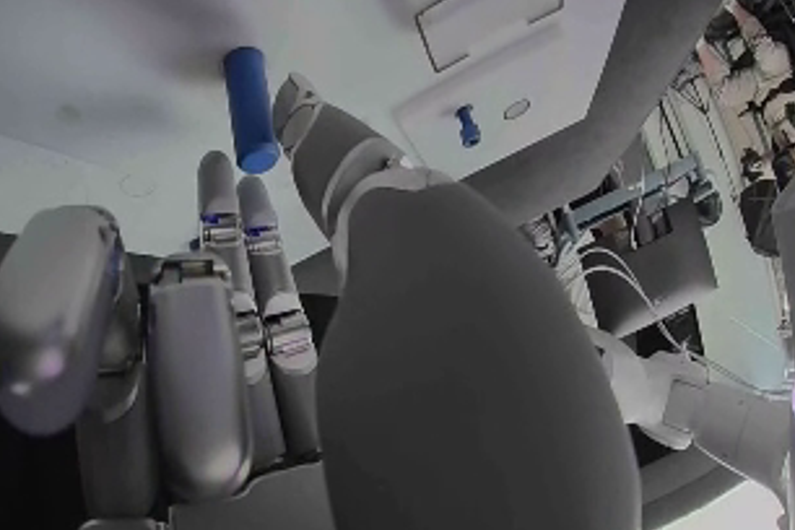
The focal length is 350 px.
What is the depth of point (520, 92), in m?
0.217
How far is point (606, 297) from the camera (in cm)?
123.2
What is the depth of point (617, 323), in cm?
118.1
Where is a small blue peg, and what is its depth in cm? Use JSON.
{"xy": [253, 107], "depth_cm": 11.8}
